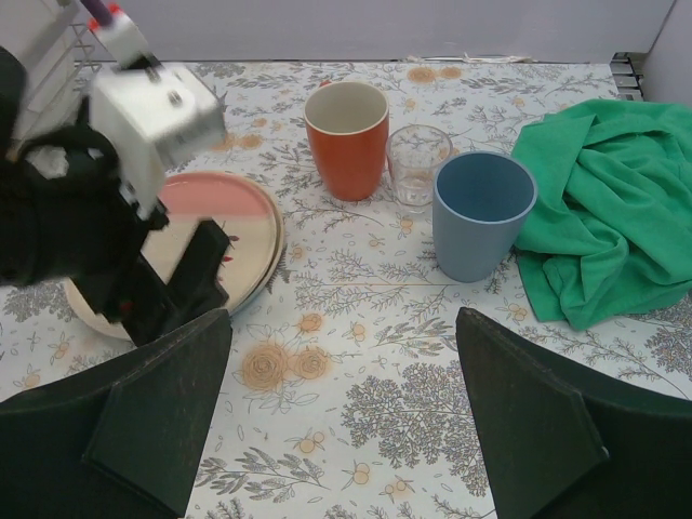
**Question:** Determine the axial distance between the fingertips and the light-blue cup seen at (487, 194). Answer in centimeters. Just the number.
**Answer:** 20.4

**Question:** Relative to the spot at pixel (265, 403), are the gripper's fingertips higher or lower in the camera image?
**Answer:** higher

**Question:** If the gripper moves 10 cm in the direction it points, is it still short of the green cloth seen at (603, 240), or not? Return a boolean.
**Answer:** true

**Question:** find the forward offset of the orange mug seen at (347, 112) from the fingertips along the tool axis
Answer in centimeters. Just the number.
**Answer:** 31.7

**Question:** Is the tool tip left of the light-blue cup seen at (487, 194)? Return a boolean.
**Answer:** true

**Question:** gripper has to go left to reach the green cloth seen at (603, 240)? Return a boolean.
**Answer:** false

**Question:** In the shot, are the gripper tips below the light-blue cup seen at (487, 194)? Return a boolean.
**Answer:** true

